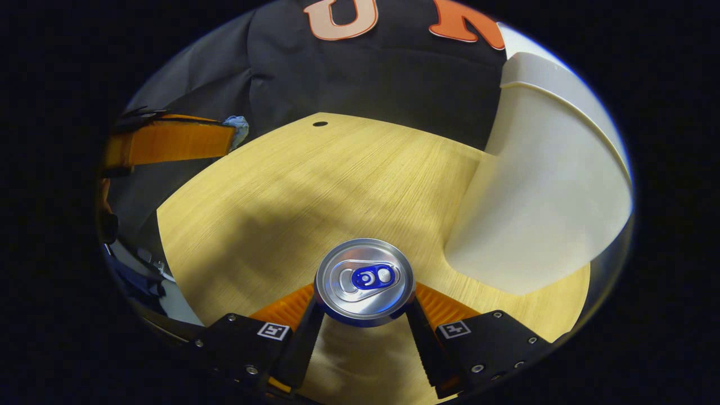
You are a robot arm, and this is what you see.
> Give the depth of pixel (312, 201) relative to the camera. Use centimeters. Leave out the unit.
30.4
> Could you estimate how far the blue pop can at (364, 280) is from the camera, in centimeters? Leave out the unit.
10.1
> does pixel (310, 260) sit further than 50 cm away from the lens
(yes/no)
No
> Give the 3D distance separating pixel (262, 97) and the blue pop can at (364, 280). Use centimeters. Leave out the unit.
82.0
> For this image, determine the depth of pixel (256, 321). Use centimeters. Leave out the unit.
6.4
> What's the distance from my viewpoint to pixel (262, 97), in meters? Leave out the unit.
0.530
